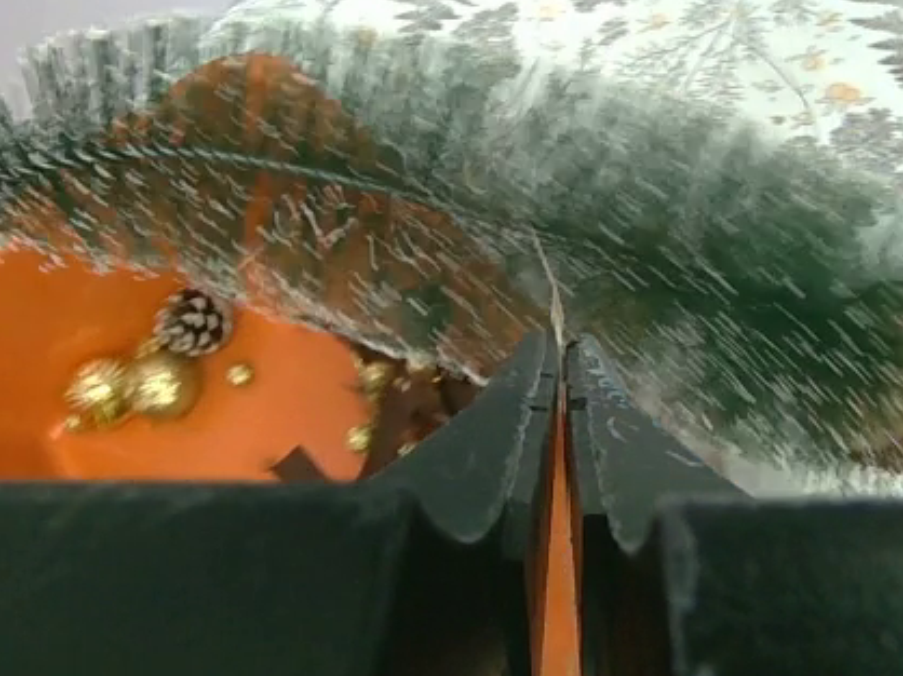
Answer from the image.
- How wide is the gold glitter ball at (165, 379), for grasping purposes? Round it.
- 4 cm.
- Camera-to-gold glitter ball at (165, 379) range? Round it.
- 45 cm.
